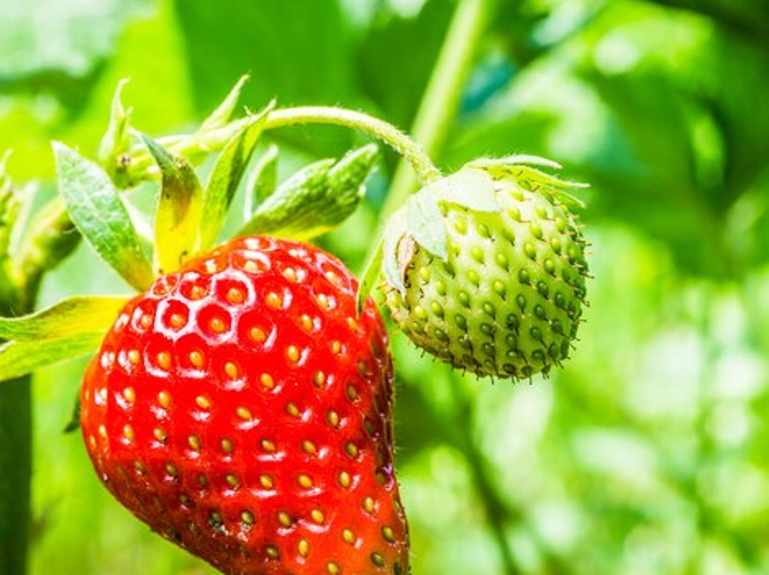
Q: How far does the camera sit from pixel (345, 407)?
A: Maybe 7.9 in.
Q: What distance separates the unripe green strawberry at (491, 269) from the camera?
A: 7.6 in, roughly.
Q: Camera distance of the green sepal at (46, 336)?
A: About 8.1 in.
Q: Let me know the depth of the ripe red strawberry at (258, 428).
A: Roughly 7.8 in.
